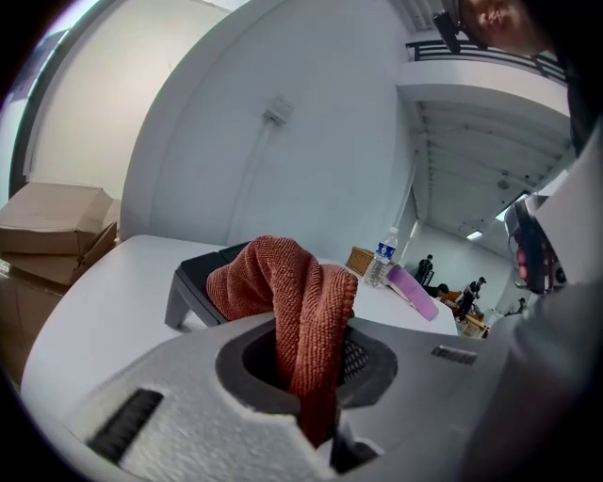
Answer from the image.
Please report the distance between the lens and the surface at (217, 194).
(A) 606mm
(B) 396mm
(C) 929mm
(B)

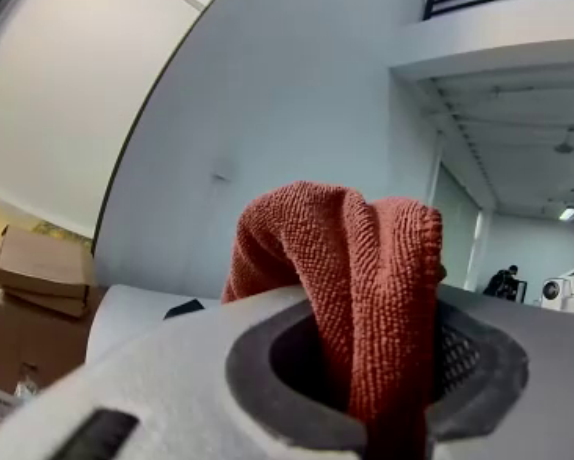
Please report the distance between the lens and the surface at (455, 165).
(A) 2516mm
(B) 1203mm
(A)

